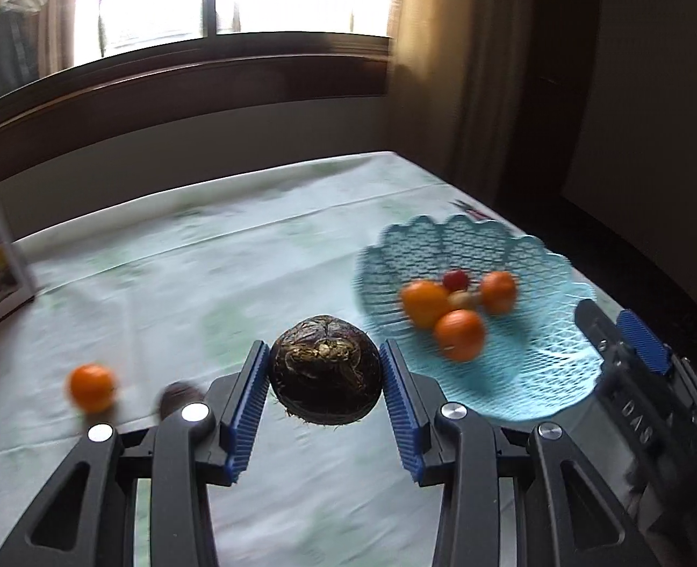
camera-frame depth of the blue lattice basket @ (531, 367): 24.2 cm
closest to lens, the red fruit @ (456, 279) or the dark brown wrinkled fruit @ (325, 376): The dark brown wrinkled fruit
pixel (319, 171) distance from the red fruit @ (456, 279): 29.6 cm
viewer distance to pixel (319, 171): 48.8 cm
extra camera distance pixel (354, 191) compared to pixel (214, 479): 38.9 cm
